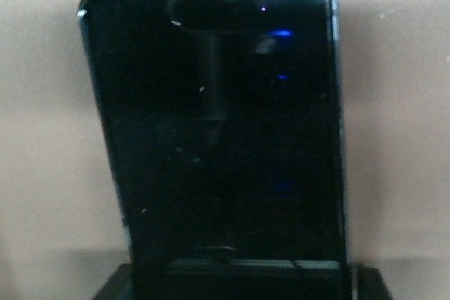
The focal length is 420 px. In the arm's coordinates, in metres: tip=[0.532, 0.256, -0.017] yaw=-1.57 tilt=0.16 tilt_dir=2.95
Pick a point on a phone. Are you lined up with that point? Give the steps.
Phone: pixel (214, 72)
Spot straight below the gripper: (253, 280)
Gap right in the image ≈ -0.007 m
Gap up in the image ≈ 0.085 m
Image right, in the arm's axes = (cos(yaw), sin(yaw)) = (cos(-1.57), sin(-1.57)) = (0.001, -1.000)
Image up, in the arm's axes = (-sin(yaw), cos(yaw)) = (1.000, 0.001)
Move = gap right × image right + gap up × image up = -0.007 × (0.001, -1.000) + 0.085 × (1.000, 0.001) = (0.085, 0.007) m
New position = tip + move = (0.532, 0.256) + (0.085, 0.007) = (0.617, 0.263) m
Length of the move = √(0.085² + 0.007²) = 0.085 m
Lined up (within 0.02 m)? 0.085 ≥ 0.02, so no
